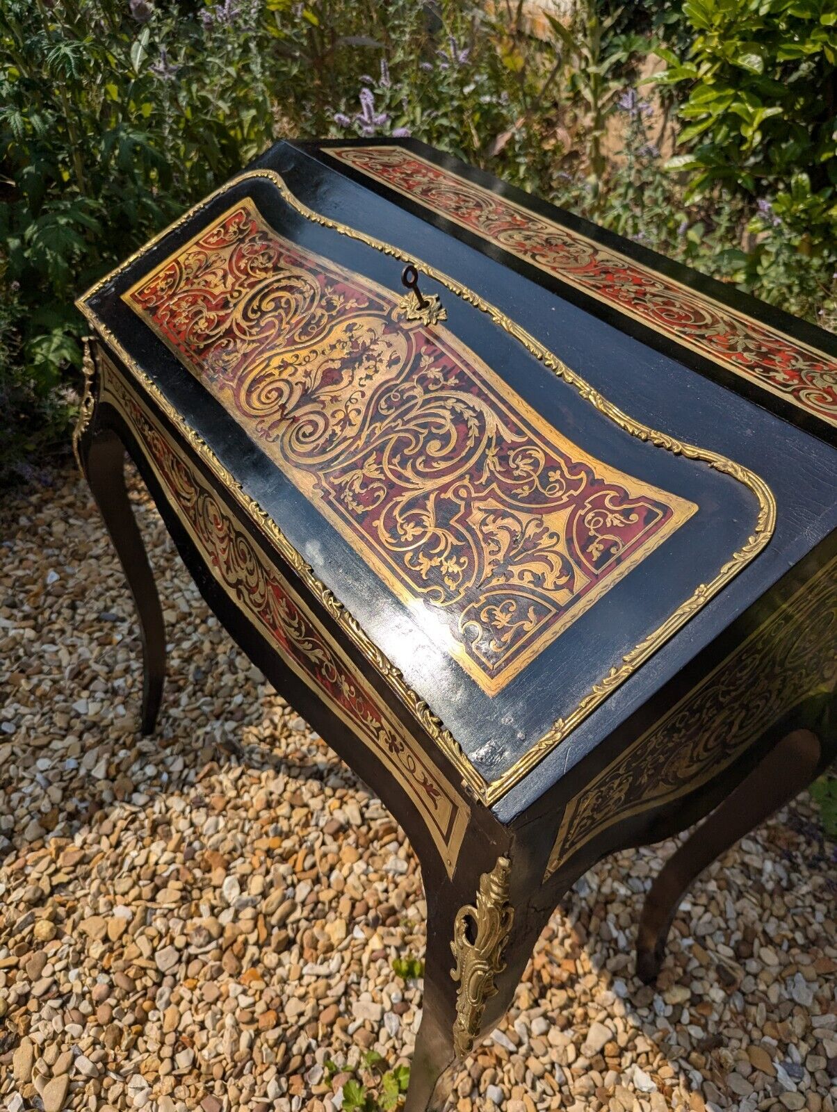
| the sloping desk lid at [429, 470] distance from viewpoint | 840 mm |
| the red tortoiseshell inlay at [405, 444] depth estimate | 862 mm |
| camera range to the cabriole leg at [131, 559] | 1336 mm |
